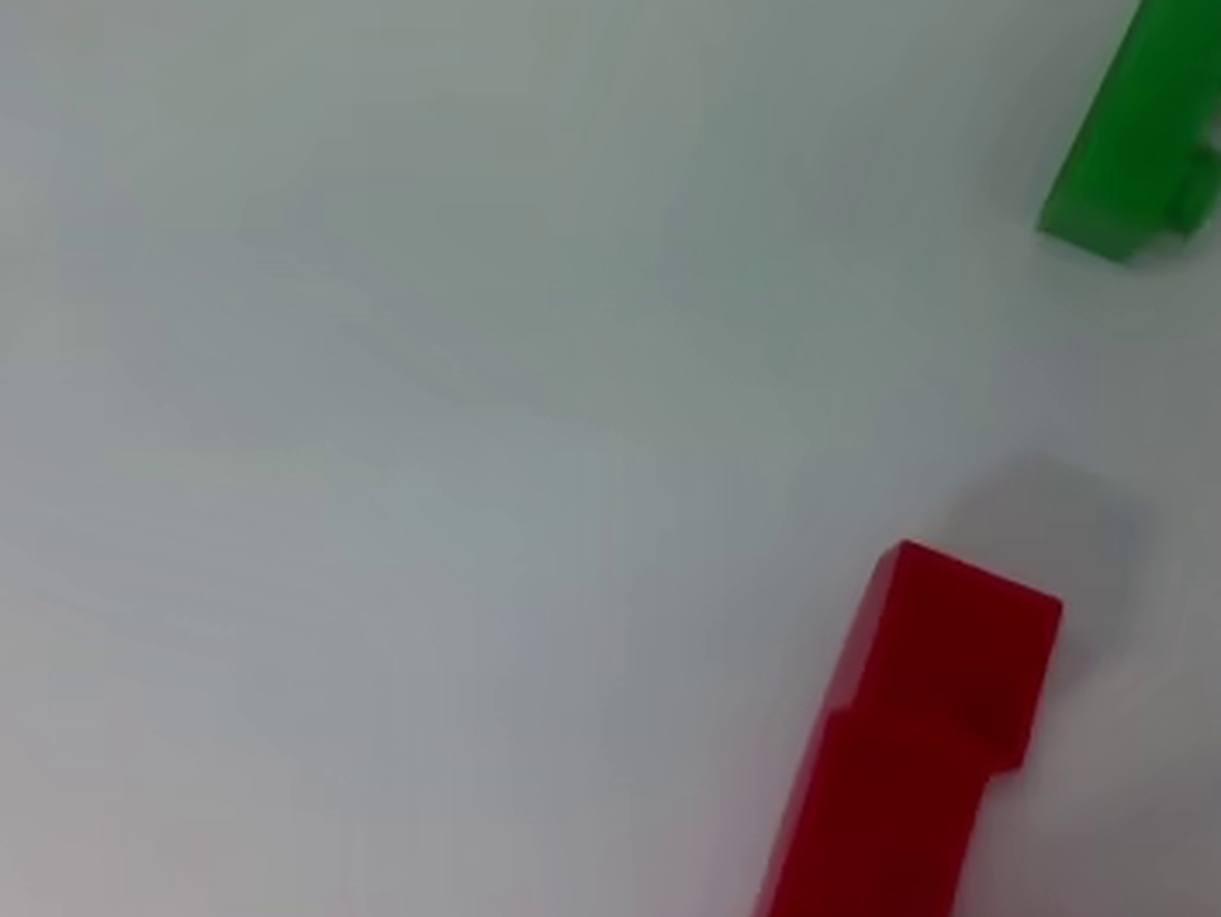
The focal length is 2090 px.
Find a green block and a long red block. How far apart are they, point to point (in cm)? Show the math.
Green block: at (1163, 91), depth ≈ 20.4 cm
Long red block: at (897, 776), depth ≈ 18.8 cm
Gap across the image ≈ 6.8 cm
Depth gap = 20.4 − 18.8 = 1.6 cm
Total distance = √(gap across the image² + depth gap²) = √(6.8² + 1.6²) = 7.0 cm
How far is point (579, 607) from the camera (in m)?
0.206
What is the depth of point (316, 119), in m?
0.222
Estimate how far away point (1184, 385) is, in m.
0.208
